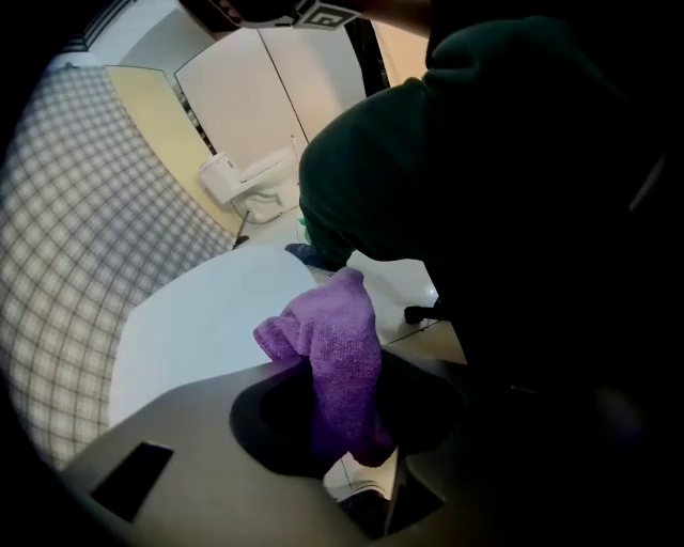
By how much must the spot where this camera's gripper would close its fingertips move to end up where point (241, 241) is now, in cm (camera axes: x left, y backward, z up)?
(80.1, -100.6, 28.0)

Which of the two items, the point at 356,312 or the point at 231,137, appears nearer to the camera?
the point at 356,312

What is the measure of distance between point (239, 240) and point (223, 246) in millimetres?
142

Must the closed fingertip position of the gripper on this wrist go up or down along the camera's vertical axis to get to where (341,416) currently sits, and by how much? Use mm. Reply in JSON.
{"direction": "down", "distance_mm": 24}

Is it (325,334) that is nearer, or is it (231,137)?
(325,334)

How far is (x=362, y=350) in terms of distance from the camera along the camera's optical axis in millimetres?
78

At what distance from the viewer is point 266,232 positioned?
107.3 centimetres

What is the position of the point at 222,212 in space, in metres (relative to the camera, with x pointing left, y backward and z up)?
(0.989, -1.099, 0.486)

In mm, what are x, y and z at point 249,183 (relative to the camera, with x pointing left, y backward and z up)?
(694, -1007, 652)

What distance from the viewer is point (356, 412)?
0.231 ft

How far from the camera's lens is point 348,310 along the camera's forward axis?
0.293 ft

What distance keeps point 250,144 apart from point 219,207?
71.4cm

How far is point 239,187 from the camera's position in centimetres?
99.5

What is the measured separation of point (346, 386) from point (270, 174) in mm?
1384

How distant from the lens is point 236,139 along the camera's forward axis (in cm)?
110.2

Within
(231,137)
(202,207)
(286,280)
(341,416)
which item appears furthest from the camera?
(231,137)

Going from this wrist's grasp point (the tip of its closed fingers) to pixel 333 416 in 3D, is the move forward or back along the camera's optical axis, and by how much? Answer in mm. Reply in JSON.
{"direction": "back", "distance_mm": 41}

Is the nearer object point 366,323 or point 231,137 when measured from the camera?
point 366,323

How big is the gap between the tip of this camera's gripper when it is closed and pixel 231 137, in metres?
1.950

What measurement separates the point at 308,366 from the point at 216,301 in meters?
0.159

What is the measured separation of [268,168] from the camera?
1.009m

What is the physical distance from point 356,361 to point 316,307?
0.037m

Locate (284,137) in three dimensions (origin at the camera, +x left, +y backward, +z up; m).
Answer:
(0.560, -1.227, 1.280)

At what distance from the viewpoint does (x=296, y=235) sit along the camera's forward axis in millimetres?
945

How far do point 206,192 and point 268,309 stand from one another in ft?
4.724

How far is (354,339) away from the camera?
79 mm

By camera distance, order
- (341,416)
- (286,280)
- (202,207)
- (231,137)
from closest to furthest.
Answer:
1. (341,416)
2. (286,280)
3. (202,207)
4. (231,137)
